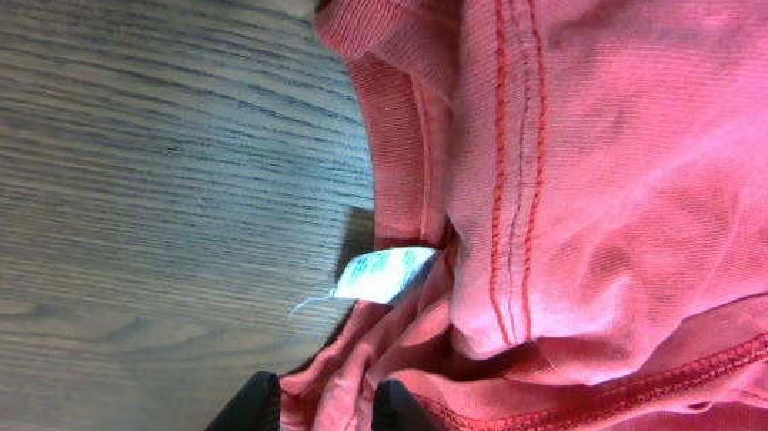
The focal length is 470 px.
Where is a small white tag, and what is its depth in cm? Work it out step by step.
Location: (387, 271)
Edge pixels: (341, 275), (426, 275)
Apparent size = 426 − 341 = 85 px
Physical size ≈ 2.9 cm
Distance = focal length × physical size / apparent size = 470 × 2.9 / 85 = 16.0 cm
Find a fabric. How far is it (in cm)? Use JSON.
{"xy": [571, 94], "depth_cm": 9.3}
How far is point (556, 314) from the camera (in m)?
0.120
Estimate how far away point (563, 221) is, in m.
0.107
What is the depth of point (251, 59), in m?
0.112
